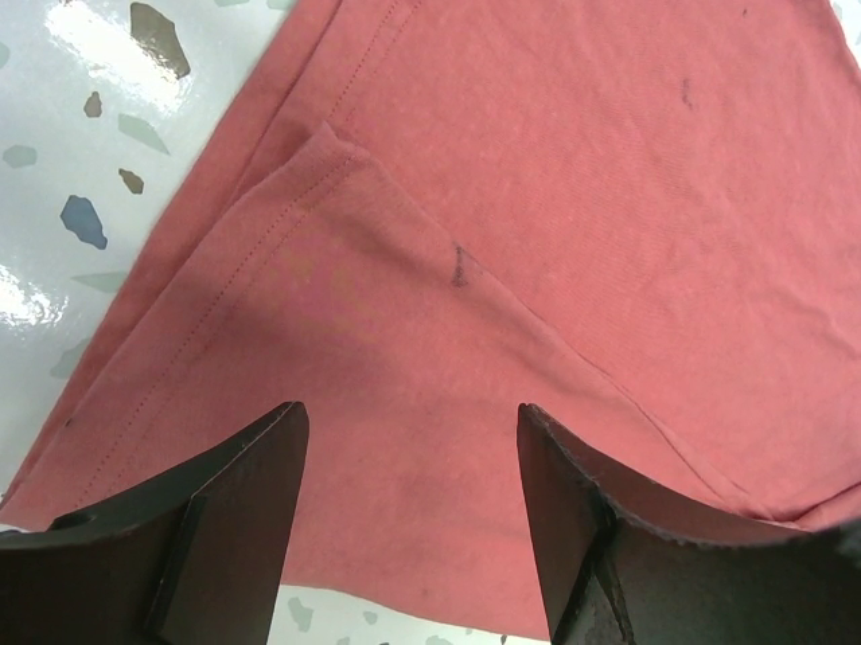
Question: What is the remaining forward travel for the fingers to reach the red cloth located at (455,211)?
Answer: Approx. 88 mm

Question: Are the gripper and the red cloth located at (455,211) aligned to within 30 mm? (yes/no)
Answer: Yes

